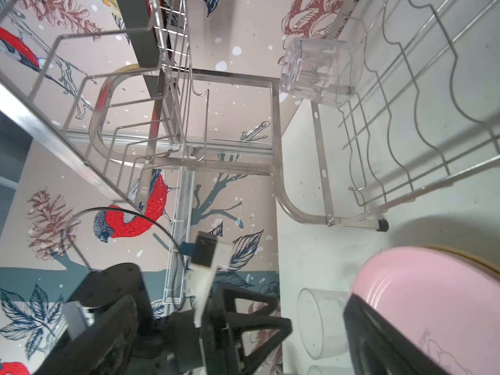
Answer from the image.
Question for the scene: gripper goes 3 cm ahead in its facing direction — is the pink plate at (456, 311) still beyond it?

Yes.

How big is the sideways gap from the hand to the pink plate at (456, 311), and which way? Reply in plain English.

The off-center distance of the pink plate at (456, 311) from the gripper centerline is 18.6 cm to the right.

